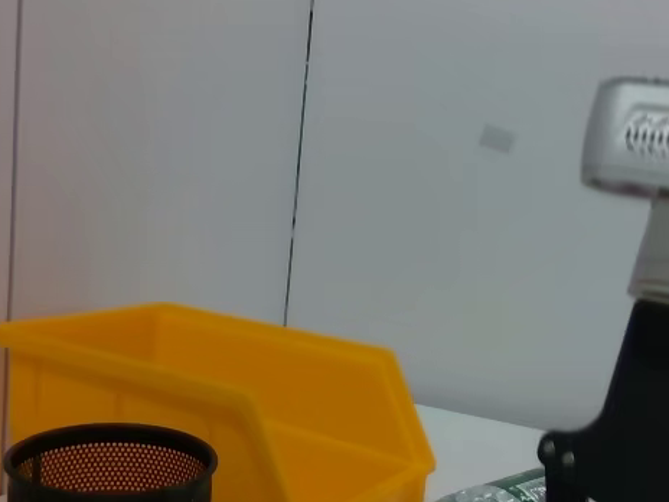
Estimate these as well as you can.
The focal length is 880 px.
depth at the spot at (260, 400): 21.6 inches.
which farther the spot at (238, 147) vs the pale panelled wall @ (153, 121): The spot at (238, 147).
the spot at (268, 64) z distance from camera: 30.9 inches.
depth reading for the spot at (516, 481): 19.1 inches.
the spot at (270, 378) z distance from camera: 21.4 inches.
range to the spot at (531, 420): 32.7 inches.
the spot at (39, 447) range from camera: 14.1 inches.
